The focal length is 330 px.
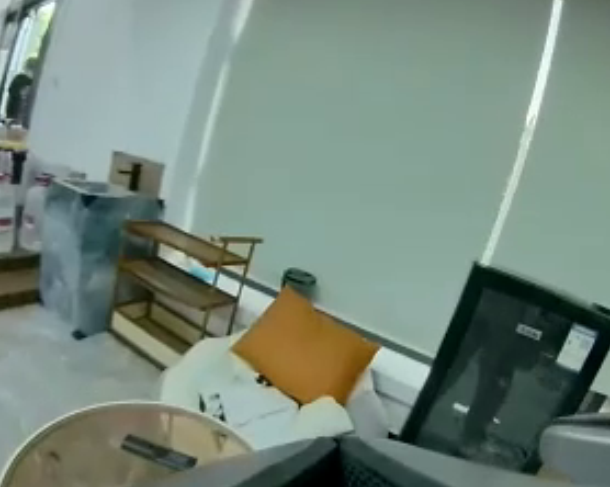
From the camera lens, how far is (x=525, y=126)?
1304 millimetres

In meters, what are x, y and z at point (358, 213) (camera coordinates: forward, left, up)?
(1.675, -0.273, 0.154)

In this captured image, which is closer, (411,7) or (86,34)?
(411,7)

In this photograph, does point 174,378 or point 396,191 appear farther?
point 396,191

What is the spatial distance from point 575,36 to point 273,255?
1949 mm

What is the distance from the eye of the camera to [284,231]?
186.9 centimetres

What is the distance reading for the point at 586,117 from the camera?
116.9 centimetres

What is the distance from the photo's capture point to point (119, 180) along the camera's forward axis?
2.01 metres

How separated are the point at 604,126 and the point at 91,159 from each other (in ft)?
10.45

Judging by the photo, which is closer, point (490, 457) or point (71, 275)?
point (490, 457)

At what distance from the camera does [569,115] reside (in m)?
1.21

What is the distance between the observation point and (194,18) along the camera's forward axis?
6.008 feet

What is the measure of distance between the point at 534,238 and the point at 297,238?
3.943ft

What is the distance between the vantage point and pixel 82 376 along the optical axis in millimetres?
1356

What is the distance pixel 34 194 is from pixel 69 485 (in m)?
2.18

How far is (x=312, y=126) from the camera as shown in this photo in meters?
1.75

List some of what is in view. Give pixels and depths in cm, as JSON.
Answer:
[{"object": "table", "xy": [84, 461], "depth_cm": 64.2}]

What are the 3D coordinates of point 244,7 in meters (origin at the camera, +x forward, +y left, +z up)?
(1.877, 0.394, 1.495)
